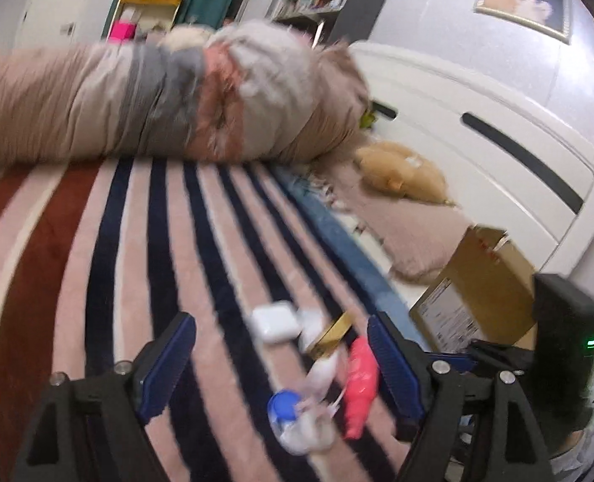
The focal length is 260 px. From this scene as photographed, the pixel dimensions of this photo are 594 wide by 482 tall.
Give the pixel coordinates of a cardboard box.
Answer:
(480,288)

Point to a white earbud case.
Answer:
(275, 321)

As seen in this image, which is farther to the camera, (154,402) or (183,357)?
(183,357)

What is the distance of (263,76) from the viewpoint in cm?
43.3

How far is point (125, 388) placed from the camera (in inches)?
2.18

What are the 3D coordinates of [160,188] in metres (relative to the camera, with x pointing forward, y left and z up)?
(0.397, 0.237, 0.093)

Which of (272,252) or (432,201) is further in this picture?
(432,201)

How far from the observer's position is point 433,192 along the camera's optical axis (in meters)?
0.590

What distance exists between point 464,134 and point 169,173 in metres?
0.921

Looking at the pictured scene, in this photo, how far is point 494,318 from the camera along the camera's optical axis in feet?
0.764

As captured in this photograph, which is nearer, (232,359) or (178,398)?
(178,398)

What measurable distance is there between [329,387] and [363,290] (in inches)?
7.24

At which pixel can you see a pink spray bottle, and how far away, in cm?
(361, 385), 20.9 cm

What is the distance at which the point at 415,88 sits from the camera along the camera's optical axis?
0.867m

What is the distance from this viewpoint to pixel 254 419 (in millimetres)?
177

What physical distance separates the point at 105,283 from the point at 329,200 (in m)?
0.495

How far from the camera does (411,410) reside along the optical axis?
64 mm

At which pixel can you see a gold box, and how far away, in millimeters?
[332,333], 258 millimeters

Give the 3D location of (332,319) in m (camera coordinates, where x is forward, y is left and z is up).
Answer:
(0.310, -0.045, -0.098)

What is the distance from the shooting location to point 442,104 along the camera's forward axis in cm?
77.8

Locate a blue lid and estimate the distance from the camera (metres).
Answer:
(283,408), 0.184 metres

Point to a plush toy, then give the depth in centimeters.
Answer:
(400, 173), 53.8 centimeters

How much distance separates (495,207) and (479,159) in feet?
0.557
